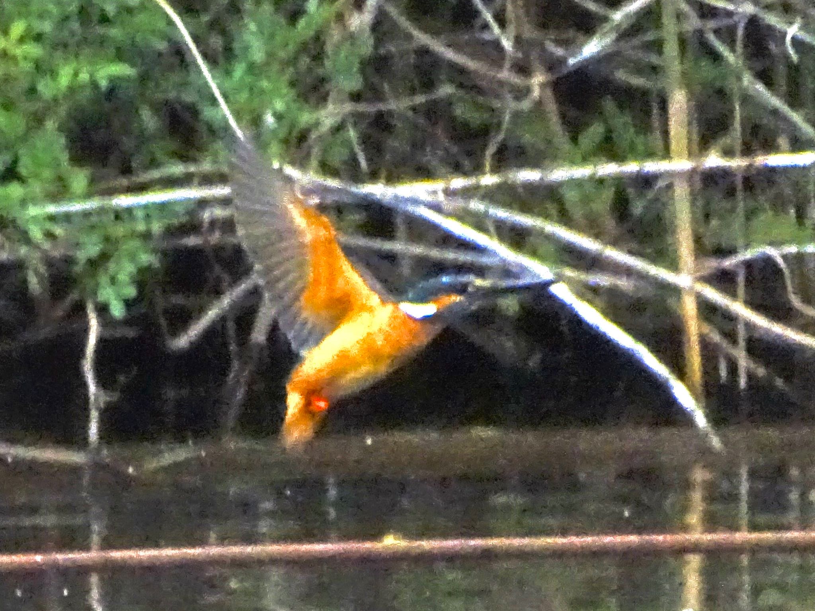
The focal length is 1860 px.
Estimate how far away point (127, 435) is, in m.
1.178
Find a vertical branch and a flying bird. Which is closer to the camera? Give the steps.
Vertical branch: at (739, 217), depth: about 116.6 cm
Flying bird: at (329, 298), depth: about 89.0 cm
Comparison: 89.0 < 116.6
Answer: flying bird
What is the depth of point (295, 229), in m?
0.870
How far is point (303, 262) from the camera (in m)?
0.877
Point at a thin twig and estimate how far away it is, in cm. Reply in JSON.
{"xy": [92, 378], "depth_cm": 110.1}
